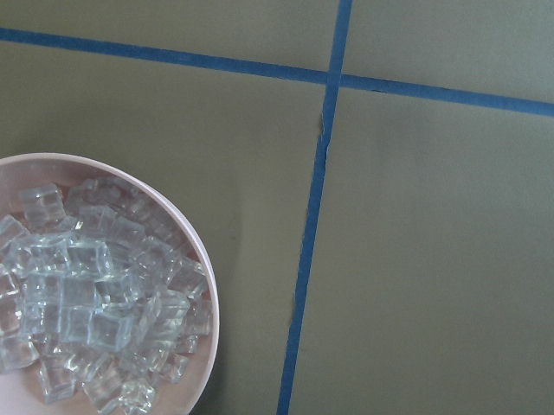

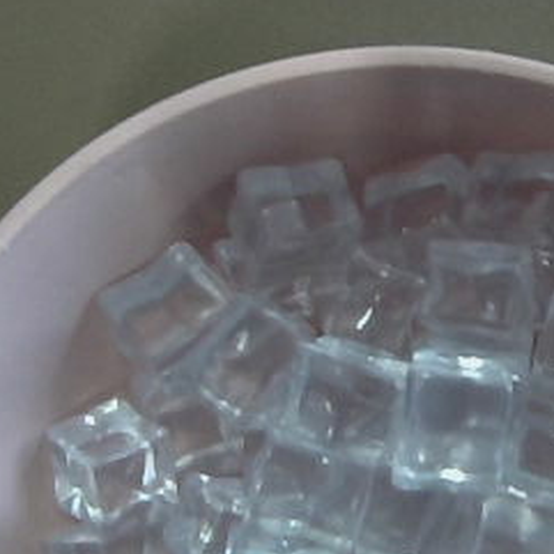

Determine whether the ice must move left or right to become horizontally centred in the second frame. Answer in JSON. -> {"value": "right"}
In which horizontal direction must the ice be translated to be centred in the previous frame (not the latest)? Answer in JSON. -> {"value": "right"}
